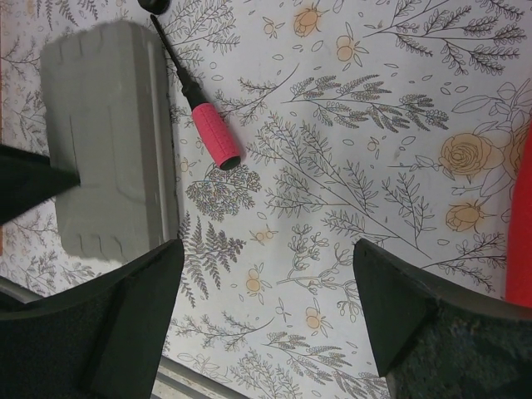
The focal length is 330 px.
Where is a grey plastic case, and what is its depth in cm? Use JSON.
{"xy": [104, 78], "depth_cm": 25.8}
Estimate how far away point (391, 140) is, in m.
0.219
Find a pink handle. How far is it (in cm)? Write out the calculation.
Position in the image: (217, 137)
Endpoints: (199, 106), (232, 166)
Size in the image = sqrt((232 - 199)**2 + (166 - 106)**2) = 68 px
True size ~ 5.5 cm
Distance = focal length * true size / size in the image = 330 * 5.5 / 68 = 26.7 cm
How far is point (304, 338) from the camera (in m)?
0.263
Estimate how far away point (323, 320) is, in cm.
25.4
